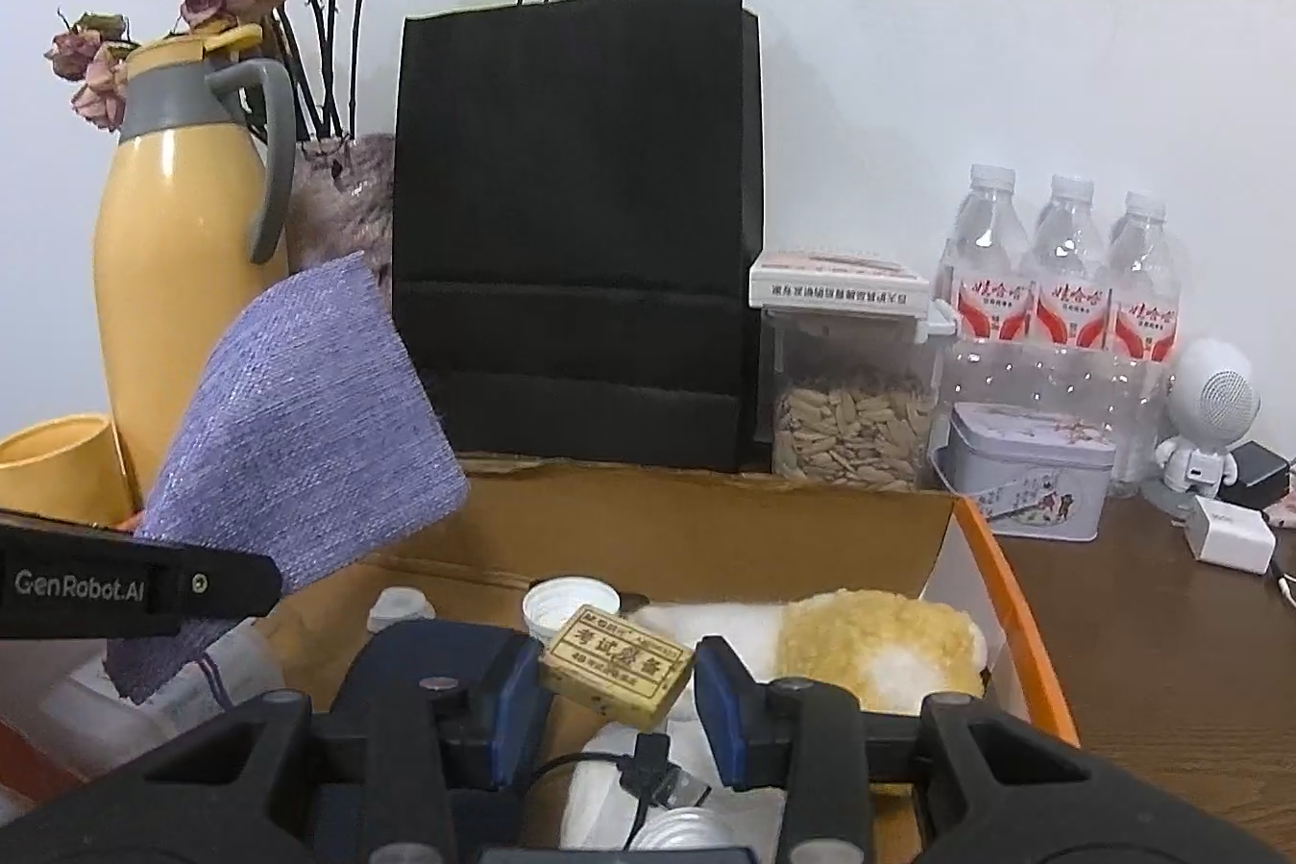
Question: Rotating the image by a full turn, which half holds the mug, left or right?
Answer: left

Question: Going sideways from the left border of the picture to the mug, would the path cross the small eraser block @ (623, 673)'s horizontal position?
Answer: no

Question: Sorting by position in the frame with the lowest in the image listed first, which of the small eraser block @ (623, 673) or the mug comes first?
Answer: the small eraser block

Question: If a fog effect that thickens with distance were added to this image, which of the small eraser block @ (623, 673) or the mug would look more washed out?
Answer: the mug

